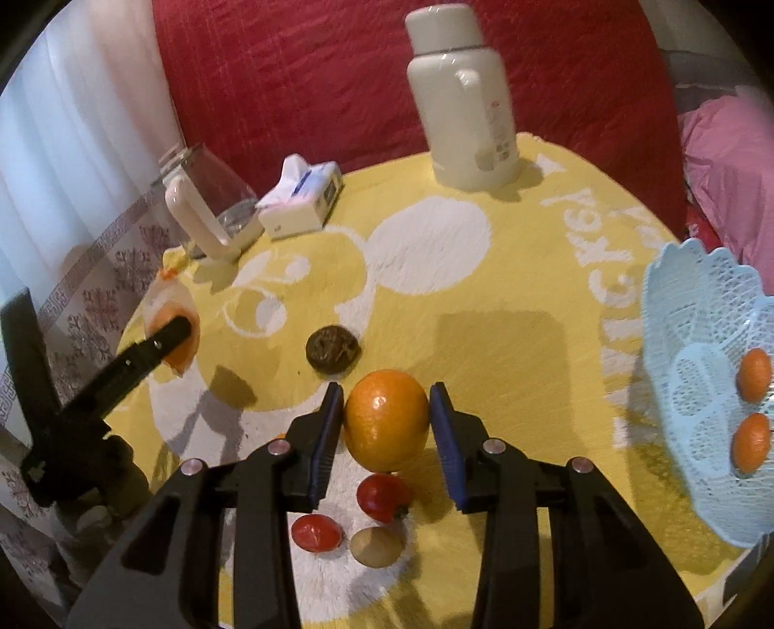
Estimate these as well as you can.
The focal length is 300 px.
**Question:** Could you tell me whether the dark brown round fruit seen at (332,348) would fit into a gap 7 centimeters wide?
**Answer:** Yep.

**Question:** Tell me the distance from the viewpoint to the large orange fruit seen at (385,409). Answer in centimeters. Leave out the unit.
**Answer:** 10.7

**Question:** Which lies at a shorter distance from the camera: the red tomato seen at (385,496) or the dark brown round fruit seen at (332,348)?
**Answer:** red tomato

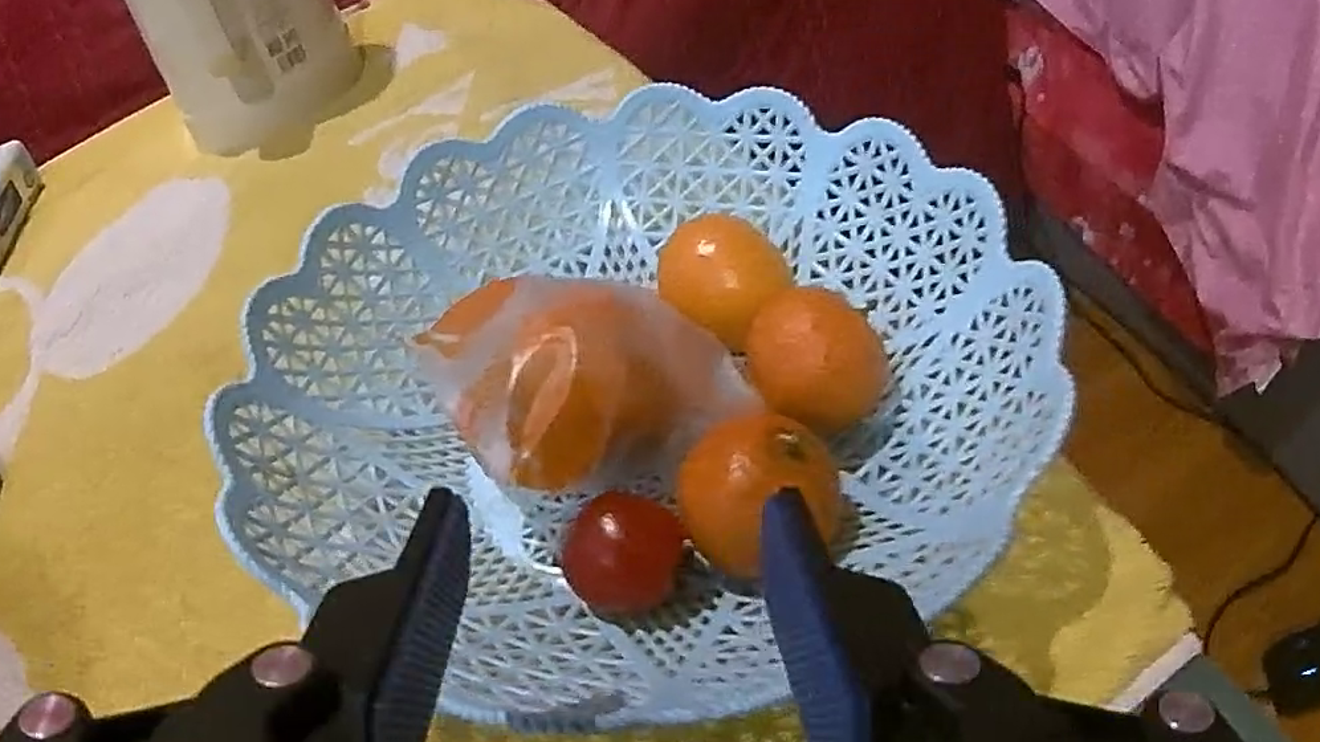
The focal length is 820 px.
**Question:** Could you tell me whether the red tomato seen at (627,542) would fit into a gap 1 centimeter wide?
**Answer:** Nope.

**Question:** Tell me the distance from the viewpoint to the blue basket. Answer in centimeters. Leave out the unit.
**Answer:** 21.7

